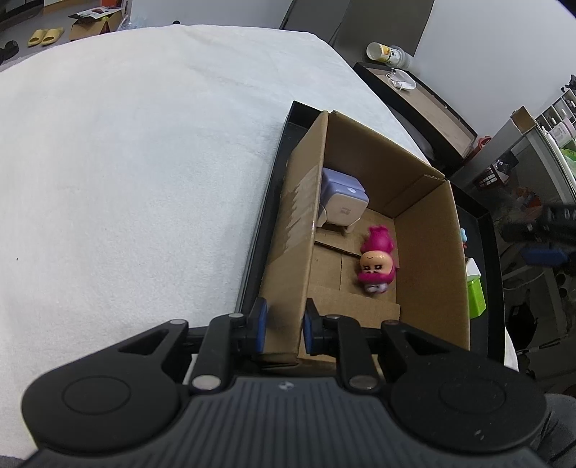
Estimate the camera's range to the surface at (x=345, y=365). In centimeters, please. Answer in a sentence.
The estimated depth of the surface at (x=345, y=365) from the camera is 6.7cm.
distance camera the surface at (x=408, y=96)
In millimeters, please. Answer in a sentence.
The z-distance from the camera to the surface at (x=408, y=96) is 639mm.
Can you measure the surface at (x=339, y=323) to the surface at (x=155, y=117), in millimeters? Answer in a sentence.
The Euclidean distance from the surface at (x=339, y=323) to the surface at (x=155, y=117) measures 293mm.
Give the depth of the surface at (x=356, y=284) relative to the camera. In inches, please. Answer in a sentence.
From the viewpoint of this photo, the surface at (x=356, y=284) is 9.9in away.
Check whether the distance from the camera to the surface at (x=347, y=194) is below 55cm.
Yes
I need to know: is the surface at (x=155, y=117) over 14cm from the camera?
Yes
